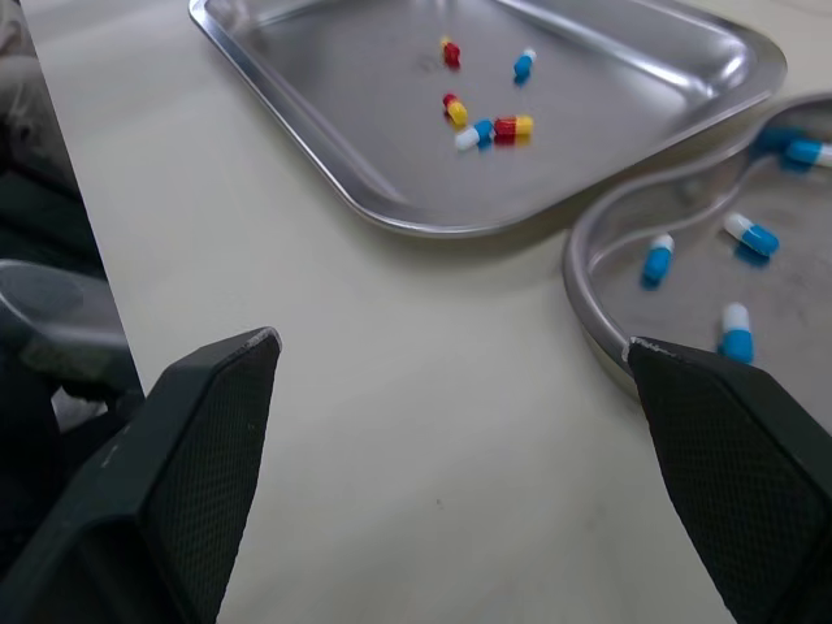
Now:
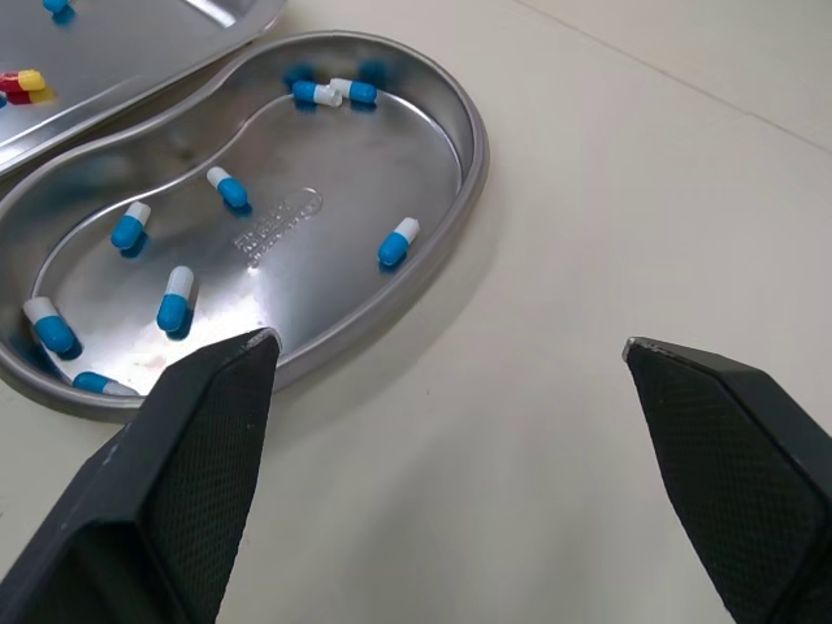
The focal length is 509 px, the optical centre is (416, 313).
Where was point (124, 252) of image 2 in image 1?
[648, 281]
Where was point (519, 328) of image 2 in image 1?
out of view
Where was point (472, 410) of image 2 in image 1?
out of view
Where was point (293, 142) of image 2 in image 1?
[792, 199]
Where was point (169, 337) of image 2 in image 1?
hidden
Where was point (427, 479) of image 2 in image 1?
out of view
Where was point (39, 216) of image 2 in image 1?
[599, 234]
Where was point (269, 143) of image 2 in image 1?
[769, 197]
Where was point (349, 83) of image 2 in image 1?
out of view
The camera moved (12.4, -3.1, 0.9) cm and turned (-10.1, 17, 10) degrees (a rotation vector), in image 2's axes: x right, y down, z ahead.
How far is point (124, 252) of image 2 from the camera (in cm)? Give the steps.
In image 1: (648, 281)
Lens distortion: small
With the camera's turn undone = (648, 281) rotated by (10.1, -17, -10) degrees = (472, 170)
Disparity in x = 472 - 124 = 348 px
Pixels from centre = 472 - 416 = 56 px
Depth = (focal length * move right - pixels from centre * move ahead) / disparity = (509 * 12.4 - 56 * 0.9) / 348 = (6311.6 - 50.4) / 348 = 6261.2 / 348 = 18.0 cm
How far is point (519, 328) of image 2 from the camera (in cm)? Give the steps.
In image 1: out of view, so can't triangulate
Depth by eye ≈ 17.4 cm
